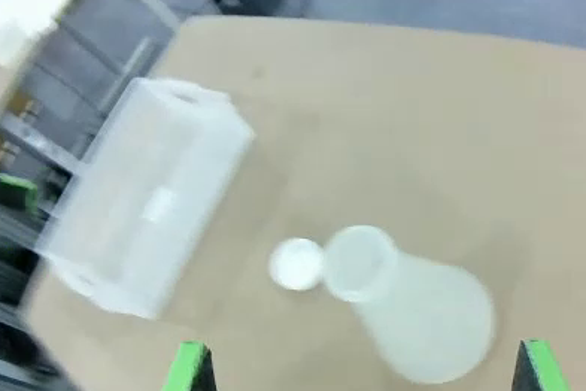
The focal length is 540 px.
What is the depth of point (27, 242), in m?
1.594
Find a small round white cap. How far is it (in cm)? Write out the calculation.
Position in the image: (295, 263)
Edges: (296, 238), (296, 290)
Apparent size = 290 - 238 = 52 px
Physical size ≈ 5.5 cm
Distance from the camera = focal length * physical size / apparent size = 540 * 5.5 / 52 = 57.1 cm
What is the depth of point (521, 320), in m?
0.426
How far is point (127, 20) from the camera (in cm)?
316.0
